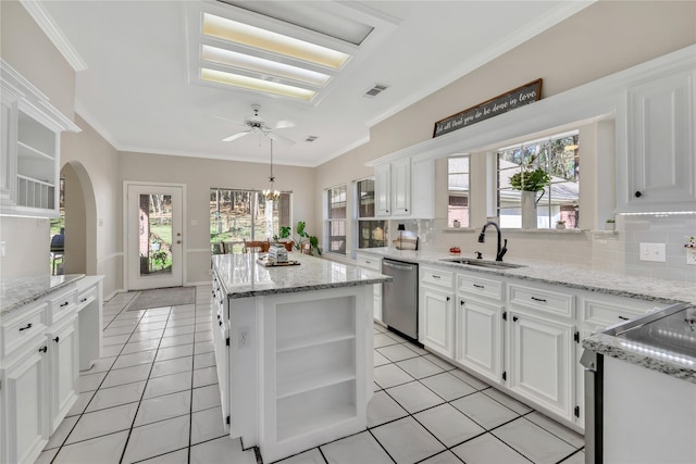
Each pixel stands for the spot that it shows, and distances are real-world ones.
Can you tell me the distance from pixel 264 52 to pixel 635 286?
3.06m

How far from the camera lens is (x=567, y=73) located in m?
2.33

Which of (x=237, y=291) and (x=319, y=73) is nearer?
(x=237, y=291)

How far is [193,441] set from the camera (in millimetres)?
1859

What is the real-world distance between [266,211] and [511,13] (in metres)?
5.97

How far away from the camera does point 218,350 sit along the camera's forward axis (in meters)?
2.47

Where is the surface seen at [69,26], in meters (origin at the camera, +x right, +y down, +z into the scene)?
(-2.22, -1.64, 2.43)

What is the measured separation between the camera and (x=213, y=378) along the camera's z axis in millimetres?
2617

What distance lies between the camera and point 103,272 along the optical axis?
4949mm

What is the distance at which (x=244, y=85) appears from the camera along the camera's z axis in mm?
3406

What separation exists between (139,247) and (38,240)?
3787 millimetres

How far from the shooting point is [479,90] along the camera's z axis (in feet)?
9.90

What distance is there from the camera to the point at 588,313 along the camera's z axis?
178cm

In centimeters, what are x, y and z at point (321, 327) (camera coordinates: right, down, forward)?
(-17, 62, 197)

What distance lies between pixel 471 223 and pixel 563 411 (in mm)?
1981

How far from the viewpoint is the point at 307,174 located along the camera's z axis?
7.64 metres

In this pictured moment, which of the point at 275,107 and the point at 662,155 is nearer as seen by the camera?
the point at 662,155

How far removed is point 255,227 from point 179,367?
457 centimetres

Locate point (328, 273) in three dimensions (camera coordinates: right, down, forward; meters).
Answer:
(-0.14, 0.30, 2.23)

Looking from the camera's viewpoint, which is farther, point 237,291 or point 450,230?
point 450,230

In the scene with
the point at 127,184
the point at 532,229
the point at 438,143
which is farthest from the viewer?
the point at 127,184

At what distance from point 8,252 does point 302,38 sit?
2682 millimetres

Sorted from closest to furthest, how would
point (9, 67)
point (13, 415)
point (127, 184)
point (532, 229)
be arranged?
point (13, 415) → point (9, 67) → point (532, 229) → point (127, 184)
